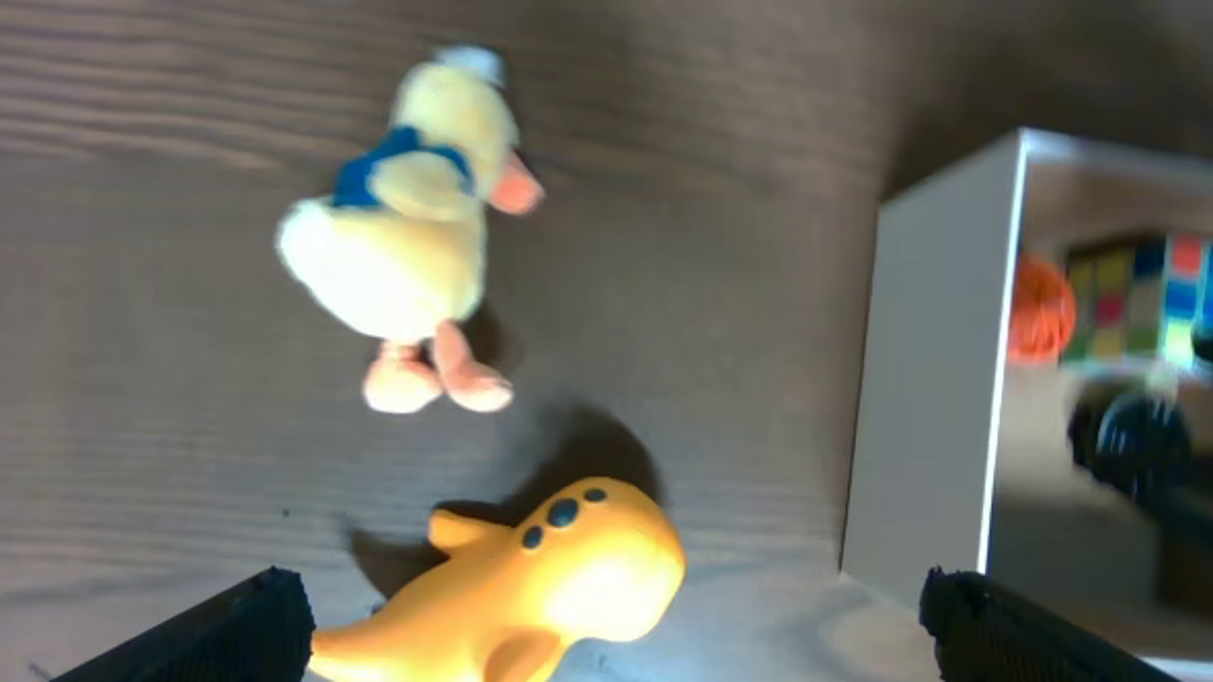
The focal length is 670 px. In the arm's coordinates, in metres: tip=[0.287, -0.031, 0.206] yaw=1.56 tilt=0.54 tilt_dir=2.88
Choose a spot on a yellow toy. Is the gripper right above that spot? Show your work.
Yellow toy: pixel (557, 582)
Spot straight below the gripper: (542, 472)
Gap right in the picture: about 0.003 m
Gap up in the picture: about -0.036 m
Picture right, in the arm's axes = (cos(yaw), sin(yaw)) = (cos(1.56), sin(1.56)) = (0.011, 1.000)
Picture up, in the arm's axes = (-sin(yaw), cos(yaw)) = (-1.000, 0.011)
Move = gap right * picture right + gap up * picture up = 0.003 * (0.011, 1.000) + (-0.036) * (-1.000, 0.011) = (0.036, 0.003) m
Goal = tip + move = (0.287, -0.031) + (0.036, 0.003) = (0.323, -0.028) m
Length of the move = sqrt(0.036^2 + 0.003^2) = 0.036 m
Lined up (within 0.02 m)? 0.036 >= 0.02, so no
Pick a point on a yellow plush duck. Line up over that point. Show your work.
Yellow plush duck: pixel (378, 243)
Spot straight below the gripper: (542, 472)
Gap right in the picture: about -0.064 m
Gap up in the picture: about 0.089 m
Picture right, in the arm's axes = (cos(yaw), sin(yaw)) = (cos(1.56), sin(1.56)) = (0.011, 1.000)
Picture up, in the arm's axes = (-sin(yaw), cos(yaw)) = (-1.000, 0.011)
Move = gap right * picture right + gap up * picture up = -0.064 * (0.011, 1.000) + 0.089 * (-1.000, 0.011) = (-0.090, -0.063) m
Goal = tip + move = (0.287, -0.031) + (-0.090, -0.063) = (0.197, -0.094) m
Length of the move = sqrt((-0.090)^2 + (-0.063)^2) = 0.110 m
Lined up before the move (within 0.02 m)? 0.110 >= 0.02, so no
